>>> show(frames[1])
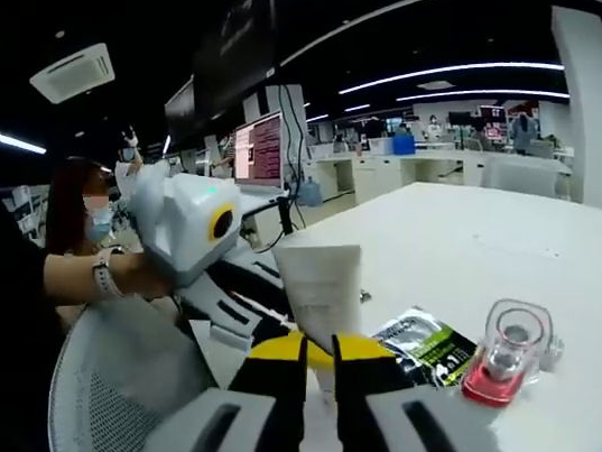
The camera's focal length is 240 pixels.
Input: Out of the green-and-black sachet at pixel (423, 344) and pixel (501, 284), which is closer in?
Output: the green-and-black sachet at pixel (423, 344)
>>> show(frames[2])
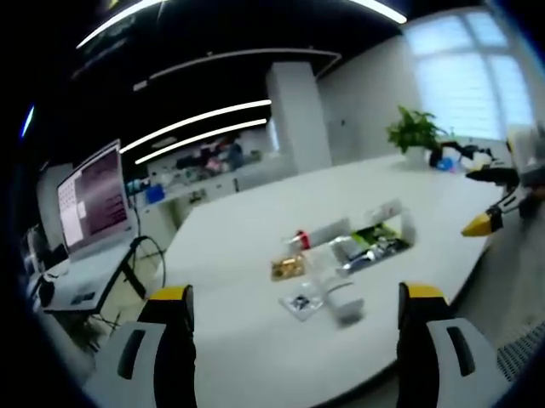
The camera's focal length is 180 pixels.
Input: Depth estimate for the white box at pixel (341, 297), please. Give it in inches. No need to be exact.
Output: 8 inches
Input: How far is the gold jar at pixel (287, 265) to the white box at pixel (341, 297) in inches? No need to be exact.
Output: 6 inches
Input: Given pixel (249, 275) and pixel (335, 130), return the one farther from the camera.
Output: pixel (335, 130)
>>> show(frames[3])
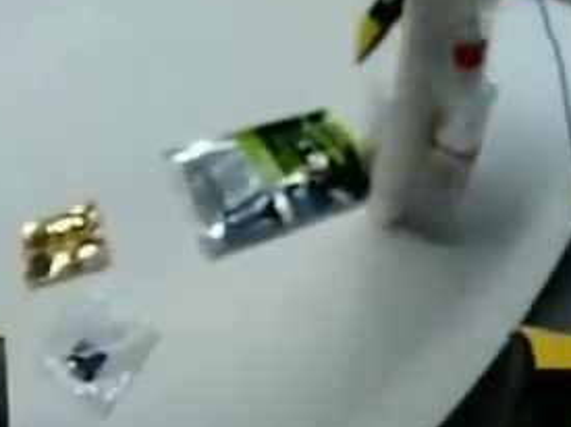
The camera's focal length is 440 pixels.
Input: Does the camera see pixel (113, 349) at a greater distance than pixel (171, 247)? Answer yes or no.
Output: no
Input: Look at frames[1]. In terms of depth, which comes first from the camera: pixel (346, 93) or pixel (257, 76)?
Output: pixel (257, 76)
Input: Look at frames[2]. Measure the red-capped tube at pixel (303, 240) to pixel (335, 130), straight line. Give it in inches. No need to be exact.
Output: 136 inches
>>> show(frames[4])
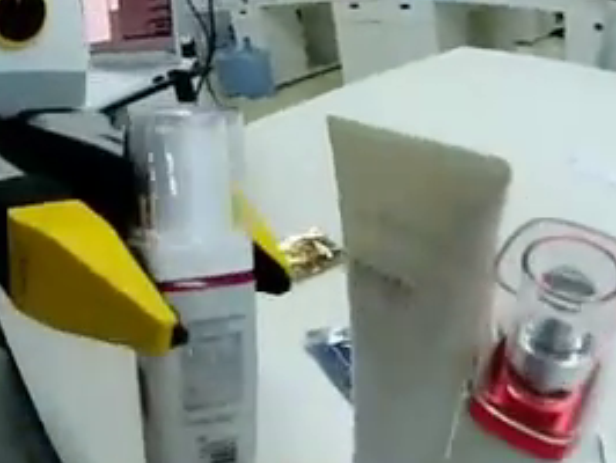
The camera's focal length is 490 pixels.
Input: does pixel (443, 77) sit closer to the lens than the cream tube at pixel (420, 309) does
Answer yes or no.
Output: no
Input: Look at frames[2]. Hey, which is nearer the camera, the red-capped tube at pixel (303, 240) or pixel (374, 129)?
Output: the red-capped tube at pixel (303, 240)
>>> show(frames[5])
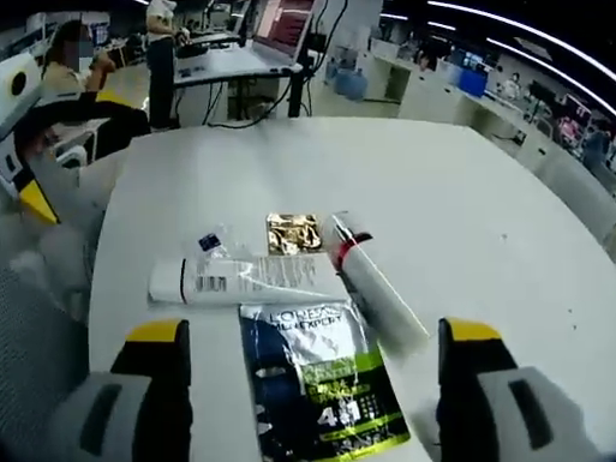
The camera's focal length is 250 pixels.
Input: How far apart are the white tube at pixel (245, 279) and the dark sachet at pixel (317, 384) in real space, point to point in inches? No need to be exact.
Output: 4 inches
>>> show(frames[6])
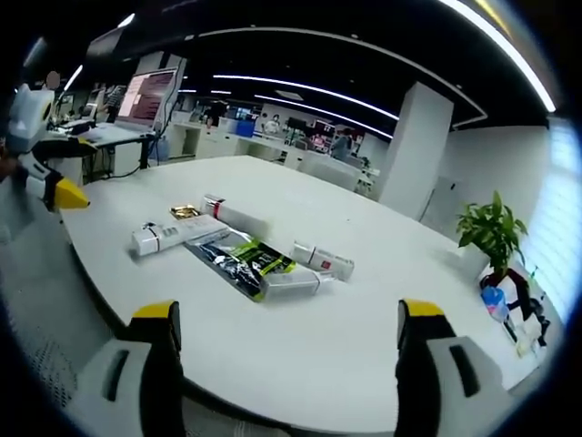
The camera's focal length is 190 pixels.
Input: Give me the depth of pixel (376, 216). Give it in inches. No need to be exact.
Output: 32 inches
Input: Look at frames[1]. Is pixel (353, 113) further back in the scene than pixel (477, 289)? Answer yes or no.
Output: yes
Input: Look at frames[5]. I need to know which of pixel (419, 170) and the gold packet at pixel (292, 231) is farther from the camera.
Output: pixel (419, 170)
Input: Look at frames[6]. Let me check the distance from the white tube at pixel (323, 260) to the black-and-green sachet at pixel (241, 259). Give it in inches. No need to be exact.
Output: 6 inches
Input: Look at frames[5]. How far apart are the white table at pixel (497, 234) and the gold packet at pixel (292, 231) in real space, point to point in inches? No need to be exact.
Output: 14 inches
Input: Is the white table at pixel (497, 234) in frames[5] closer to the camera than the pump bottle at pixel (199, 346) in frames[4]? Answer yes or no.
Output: no
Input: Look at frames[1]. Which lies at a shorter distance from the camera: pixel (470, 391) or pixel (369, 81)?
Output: pixel (470, 391)
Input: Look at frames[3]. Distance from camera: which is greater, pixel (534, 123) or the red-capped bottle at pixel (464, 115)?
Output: pixel (534, 123)
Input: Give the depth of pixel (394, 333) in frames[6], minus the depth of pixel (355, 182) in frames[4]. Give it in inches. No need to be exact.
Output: 3 inches
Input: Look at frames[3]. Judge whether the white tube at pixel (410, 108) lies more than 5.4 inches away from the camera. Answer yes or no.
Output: yes
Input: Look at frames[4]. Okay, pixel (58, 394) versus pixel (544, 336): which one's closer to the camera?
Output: pixel (544, 336)
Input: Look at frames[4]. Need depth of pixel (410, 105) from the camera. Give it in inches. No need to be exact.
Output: 30 inches
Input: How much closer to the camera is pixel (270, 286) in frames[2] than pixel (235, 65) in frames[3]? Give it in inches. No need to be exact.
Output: 7 inches
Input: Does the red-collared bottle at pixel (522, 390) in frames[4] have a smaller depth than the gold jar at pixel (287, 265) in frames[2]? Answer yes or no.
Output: yes
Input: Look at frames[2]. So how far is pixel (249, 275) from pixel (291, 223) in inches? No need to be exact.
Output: 9 inches
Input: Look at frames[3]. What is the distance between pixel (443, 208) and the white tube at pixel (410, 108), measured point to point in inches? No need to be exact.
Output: 3 inches
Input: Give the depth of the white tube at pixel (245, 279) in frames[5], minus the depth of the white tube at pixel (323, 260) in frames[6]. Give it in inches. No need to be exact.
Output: -5 inches
